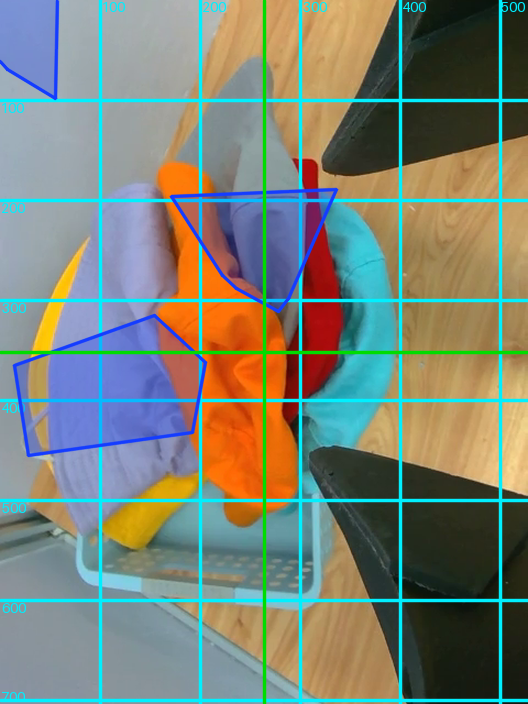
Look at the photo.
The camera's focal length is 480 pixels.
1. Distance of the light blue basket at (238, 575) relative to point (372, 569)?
Roughly 31.6 centimeters.
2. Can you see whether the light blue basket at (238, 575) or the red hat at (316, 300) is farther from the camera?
It's the light blue basket.
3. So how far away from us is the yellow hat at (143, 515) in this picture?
Roughly 43.3 centimeters.
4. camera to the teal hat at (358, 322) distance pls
Depth: 31.0 centimeters.
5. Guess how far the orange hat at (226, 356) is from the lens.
It's about 31.7 centimeters away.
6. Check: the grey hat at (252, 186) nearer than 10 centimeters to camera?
No.
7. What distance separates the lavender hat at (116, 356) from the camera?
Depth: 41.6 centimeters.
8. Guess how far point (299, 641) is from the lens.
Roughly 42.0 centimeters from the viewpoint.
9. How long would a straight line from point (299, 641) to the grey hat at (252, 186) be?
Around 37.3 centimeters, point to point.
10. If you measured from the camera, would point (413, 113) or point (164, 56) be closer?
Point (413, 113), I think.
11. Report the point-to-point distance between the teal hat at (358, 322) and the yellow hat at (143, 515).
~26.5 centimeters
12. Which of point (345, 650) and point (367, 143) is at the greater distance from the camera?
Point (345, 650) is the farther one.
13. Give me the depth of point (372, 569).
Looks like 9.8 centimeters.
